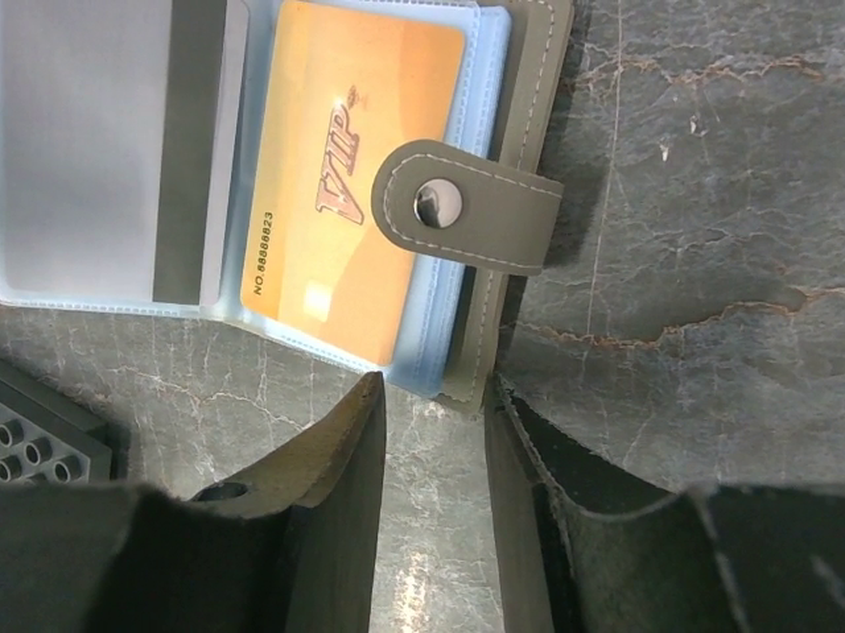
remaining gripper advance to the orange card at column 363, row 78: 5 cm
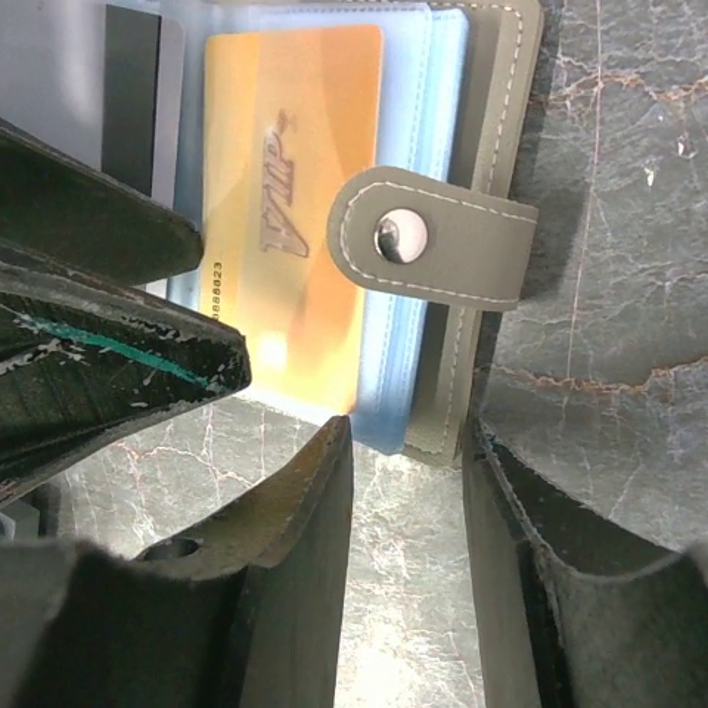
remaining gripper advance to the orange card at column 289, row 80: 6 cm
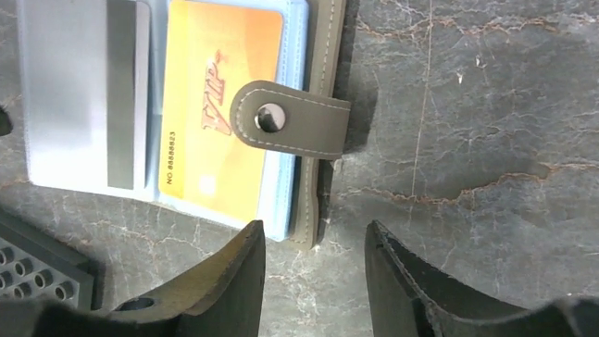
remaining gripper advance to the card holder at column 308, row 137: 2 cm
